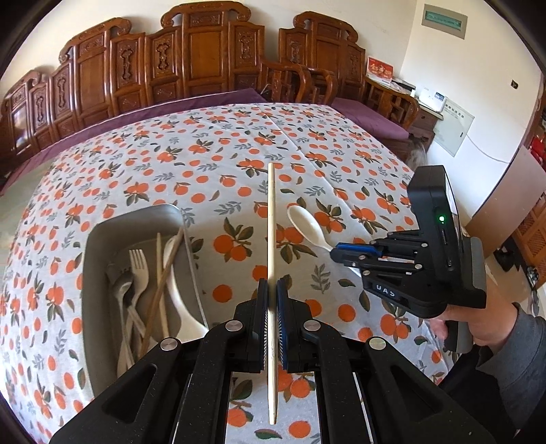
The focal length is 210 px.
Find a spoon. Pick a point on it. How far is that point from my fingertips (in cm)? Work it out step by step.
Where the fingertips would meet: pixel (272, 287), depth ≈ 13.1 cm
Spoon: pixel (302, 219), depth ≈ 26.7 cm
Forward = object depth − fingertip depth = 26.7 − 13.1 = 13.6 cm
Right of the fingertips ≈ 3.8 cm
Down from the fingertips ≈ -5.1 cm
Distance = √(forward² + right² + down²) = √(13.6² + 3.8² + (-5.1)²) = 15.0 cm
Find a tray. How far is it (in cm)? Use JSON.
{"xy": [111, 241], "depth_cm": 20.1}
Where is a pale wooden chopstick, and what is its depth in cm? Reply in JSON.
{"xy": [152, 310], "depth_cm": 17.7}
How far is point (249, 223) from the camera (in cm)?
27.7
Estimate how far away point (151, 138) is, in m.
0.409
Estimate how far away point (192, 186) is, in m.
0.310
